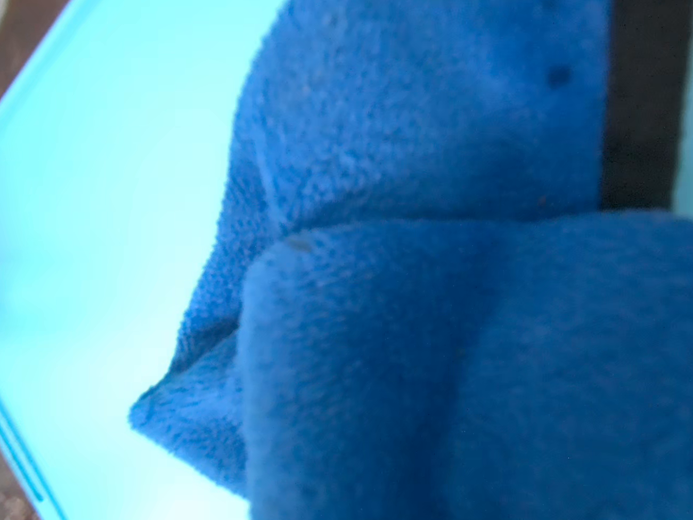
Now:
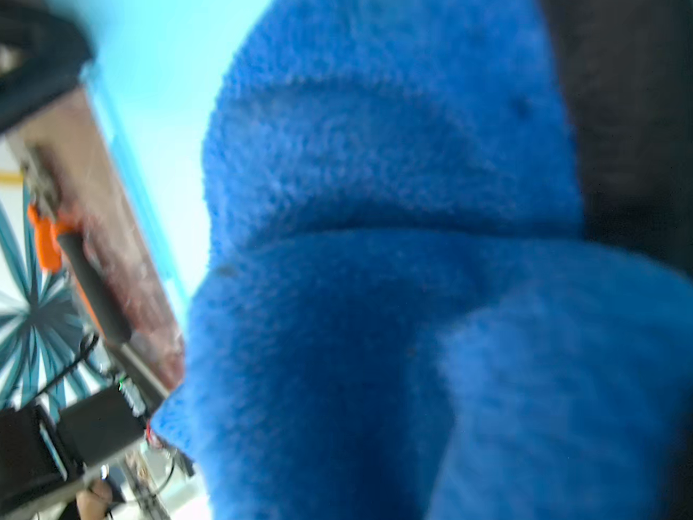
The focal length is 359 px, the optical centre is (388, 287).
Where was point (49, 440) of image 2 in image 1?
out of view
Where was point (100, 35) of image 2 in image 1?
out of view
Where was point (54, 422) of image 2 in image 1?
out of view
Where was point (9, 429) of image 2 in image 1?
out of view
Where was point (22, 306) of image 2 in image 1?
out of view
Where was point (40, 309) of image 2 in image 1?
out of view
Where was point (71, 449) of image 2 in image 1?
out of view
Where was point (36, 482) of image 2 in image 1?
out of view
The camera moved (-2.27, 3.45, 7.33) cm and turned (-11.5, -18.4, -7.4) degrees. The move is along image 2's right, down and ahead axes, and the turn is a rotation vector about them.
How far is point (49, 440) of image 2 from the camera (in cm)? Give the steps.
Match in image 1: out of view, so can't triangulate
Depth by eye: about 31.5 cm
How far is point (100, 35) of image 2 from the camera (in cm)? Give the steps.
Match in image 1: out of view, so can't triangulate
Depth by eye: about 13.2 cm
